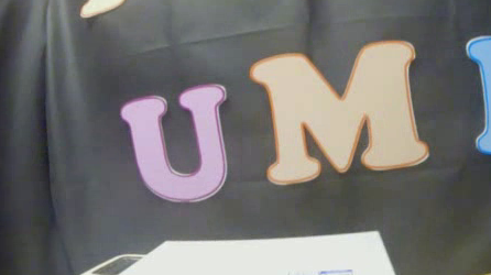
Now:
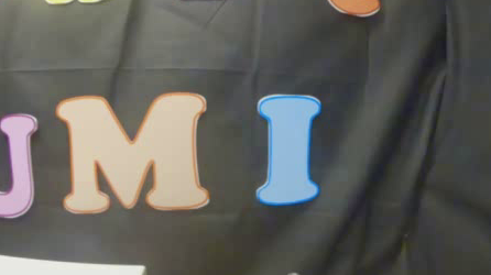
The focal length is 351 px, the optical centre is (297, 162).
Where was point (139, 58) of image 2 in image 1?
[330, 12]
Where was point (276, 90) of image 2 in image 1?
[480, 32]
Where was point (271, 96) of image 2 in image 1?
[477, 38]
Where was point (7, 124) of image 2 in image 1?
[188, 99]
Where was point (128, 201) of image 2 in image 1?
[341, 164]
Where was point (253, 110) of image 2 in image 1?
[462, 54]
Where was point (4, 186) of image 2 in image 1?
[190, 166]
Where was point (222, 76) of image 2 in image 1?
[424, 22]
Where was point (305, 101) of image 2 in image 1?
out of view
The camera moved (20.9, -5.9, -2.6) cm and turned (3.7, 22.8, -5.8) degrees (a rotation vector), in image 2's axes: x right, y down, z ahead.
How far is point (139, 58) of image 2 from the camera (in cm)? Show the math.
Match in image 1: (330, 12)
Lens distortion: too large to triangulate
Estimated depth ~ 78.8 cm
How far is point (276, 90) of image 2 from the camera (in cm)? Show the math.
Match in image 1: (480, 32)
Lens distortion: too large to triangulate
Estimated depth ~ 89.3 cm
